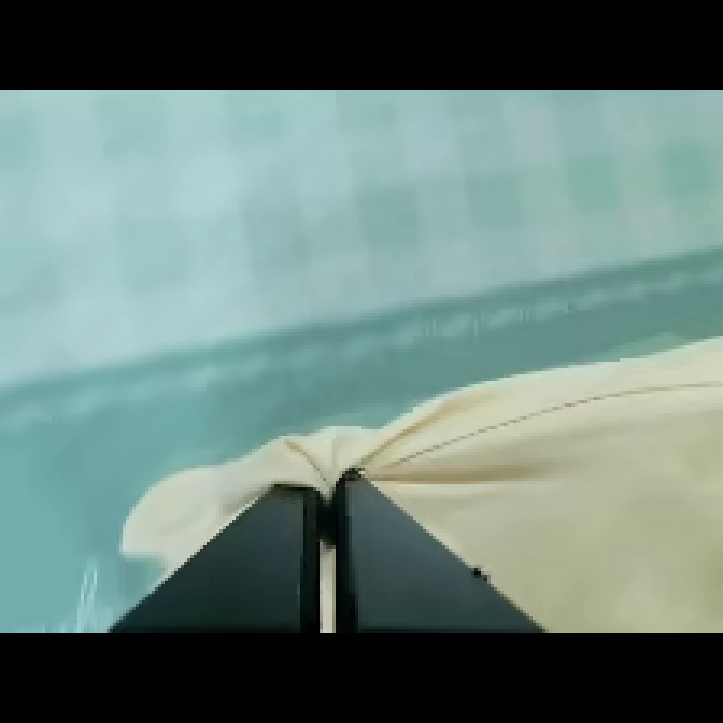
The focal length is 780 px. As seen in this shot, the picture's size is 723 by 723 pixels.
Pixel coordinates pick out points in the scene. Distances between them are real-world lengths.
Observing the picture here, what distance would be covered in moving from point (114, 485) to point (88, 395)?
5.6 cm

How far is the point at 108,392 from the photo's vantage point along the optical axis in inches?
18.32

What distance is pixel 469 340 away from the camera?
52.2cm

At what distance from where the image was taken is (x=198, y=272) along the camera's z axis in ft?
1.601

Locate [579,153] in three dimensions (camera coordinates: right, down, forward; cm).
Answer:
(17.5, -16.0, 56.0)

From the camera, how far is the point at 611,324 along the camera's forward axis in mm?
548

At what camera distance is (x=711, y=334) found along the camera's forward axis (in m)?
0.562

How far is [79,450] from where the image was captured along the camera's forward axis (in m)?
0.456

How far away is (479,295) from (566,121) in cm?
15.1

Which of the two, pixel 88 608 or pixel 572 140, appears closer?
pixel 88 608

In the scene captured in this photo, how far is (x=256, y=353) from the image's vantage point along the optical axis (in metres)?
0.489

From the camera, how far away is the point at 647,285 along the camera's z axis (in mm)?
558

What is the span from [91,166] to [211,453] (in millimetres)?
194

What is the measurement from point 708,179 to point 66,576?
525 mm

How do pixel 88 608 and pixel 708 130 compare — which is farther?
pixel 708 130

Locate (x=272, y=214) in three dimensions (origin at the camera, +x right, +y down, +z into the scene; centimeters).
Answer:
(-4.2, -10.4, 50.4)

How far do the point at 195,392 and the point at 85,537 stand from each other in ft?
0.347

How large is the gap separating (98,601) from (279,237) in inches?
9.77

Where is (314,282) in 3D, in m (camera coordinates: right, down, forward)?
(-0.014, -0.060, 0.504)

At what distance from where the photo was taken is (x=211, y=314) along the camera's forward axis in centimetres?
48.6
